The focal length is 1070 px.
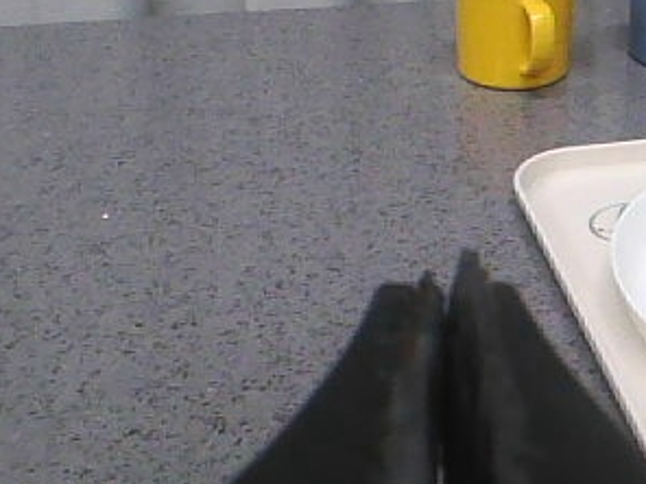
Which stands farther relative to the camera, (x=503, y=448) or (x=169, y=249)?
(x=169, y=249)

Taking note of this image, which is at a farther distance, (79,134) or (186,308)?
(79,134)

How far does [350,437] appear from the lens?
8.7 cm

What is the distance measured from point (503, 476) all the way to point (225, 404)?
312 mm

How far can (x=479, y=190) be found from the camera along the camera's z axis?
512 mm

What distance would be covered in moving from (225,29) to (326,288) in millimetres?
343

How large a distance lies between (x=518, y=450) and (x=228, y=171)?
47.0 centimetres

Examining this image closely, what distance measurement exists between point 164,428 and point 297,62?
1.134 ft

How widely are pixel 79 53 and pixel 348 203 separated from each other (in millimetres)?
284

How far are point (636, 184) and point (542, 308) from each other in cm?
11.4

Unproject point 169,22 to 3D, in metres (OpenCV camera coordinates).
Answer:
(-0.108, -0.154, 0.759)

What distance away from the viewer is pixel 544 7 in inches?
22.76

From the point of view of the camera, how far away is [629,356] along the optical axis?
0.390 meters

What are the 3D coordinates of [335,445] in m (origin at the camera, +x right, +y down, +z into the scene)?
(0.001, 0.016, 0.086)

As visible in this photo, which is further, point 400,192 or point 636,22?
point 636,22

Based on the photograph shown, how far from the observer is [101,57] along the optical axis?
0.699 meters

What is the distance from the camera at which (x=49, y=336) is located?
1.422 ft

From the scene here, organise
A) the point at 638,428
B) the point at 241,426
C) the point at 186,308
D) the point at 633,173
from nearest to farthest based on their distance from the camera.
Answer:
the point at 638,428, the point at 241,426, the point at 186,308, the point at 633,173

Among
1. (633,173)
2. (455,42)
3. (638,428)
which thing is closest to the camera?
(638,428)

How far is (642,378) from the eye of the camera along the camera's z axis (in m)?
0.379

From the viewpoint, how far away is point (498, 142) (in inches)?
21.86

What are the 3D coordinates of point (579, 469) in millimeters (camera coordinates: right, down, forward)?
(19, 17, 81)

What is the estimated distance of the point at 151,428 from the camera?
0.381 metres
